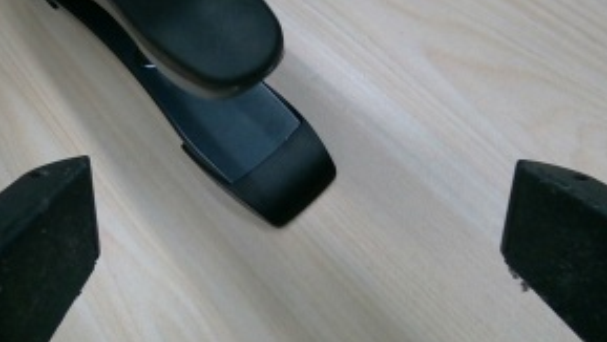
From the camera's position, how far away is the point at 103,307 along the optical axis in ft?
0.652

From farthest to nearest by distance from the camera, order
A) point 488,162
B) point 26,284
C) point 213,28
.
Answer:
point 488,162, point 213,28, point 26,284

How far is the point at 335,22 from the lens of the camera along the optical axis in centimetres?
24.2

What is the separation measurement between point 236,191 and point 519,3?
0.174 metres

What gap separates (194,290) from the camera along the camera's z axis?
0.199m

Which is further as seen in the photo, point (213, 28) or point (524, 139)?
point (524, 139)

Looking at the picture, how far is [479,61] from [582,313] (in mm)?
172

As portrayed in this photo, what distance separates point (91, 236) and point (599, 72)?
23.3 centimetres

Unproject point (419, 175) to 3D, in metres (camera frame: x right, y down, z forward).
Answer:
(0.051, 0.002, 0.211)

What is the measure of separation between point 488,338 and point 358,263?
0.184 ft

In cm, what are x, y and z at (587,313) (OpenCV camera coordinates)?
(4.6, 2.3, 8.0)

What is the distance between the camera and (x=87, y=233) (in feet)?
0.278

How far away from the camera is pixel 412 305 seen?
192 millimetres

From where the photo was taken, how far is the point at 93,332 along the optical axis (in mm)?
195

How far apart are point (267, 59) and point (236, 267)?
11.0cm

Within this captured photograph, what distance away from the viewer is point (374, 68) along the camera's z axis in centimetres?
23.1

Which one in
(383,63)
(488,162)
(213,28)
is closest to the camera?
(213,28)

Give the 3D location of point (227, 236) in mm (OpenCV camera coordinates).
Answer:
(-35, 29, 206)

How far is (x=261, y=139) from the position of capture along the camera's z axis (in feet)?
0.669

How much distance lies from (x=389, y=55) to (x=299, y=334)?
0.140 metres

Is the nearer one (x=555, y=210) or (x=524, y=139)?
(x=555, y=210)

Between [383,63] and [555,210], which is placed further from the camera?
[383,63]

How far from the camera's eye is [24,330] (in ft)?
0.216
